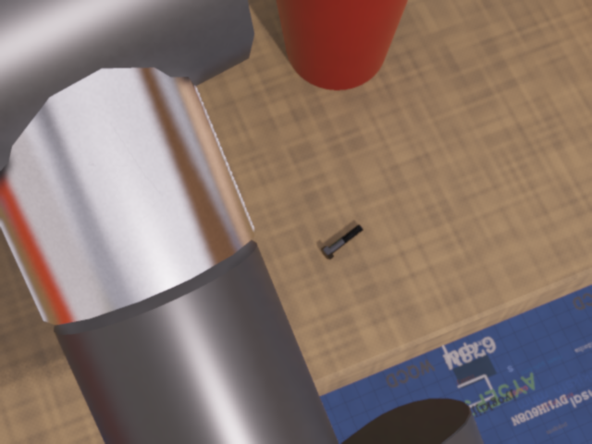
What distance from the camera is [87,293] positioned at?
0.23 m

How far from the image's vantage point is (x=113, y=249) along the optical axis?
0.22 meters

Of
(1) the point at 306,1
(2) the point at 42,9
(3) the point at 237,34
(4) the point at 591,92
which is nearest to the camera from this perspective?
(2) the point at 42,9

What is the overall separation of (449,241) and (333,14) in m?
0.12

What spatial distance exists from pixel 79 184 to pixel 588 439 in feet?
3.62

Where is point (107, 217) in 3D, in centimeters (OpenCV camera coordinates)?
(-4.0, -0.1, 22.0)

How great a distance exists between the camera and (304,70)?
0.52m

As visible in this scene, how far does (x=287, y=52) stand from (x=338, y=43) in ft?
0.18

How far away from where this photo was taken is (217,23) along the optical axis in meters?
0.23

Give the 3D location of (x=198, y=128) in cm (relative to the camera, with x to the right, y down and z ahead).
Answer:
(-2.2, -2.1, 23.5)

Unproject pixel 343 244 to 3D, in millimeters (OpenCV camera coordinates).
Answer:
(23, 11, 495)

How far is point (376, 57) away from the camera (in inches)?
20.02

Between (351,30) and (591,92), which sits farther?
(591,92)

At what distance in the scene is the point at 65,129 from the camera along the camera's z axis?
217mm

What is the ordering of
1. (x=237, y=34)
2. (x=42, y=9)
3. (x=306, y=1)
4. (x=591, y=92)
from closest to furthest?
(x=42, y=9), (x=237, y=34), (x=306, y=1), (x=591, y=92)

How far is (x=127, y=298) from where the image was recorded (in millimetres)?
224

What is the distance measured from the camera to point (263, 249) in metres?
0.50

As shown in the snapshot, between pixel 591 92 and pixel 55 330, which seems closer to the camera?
pixel 55 330

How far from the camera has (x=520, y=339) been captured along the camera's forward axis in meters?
1.26

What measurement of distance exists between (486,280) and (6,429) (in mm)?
230

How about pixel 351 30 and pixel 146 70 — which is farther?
pixel 351 30

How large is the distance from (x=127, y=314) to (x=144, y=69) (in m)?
0.05

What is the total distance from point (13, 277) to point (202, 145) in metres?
0.28
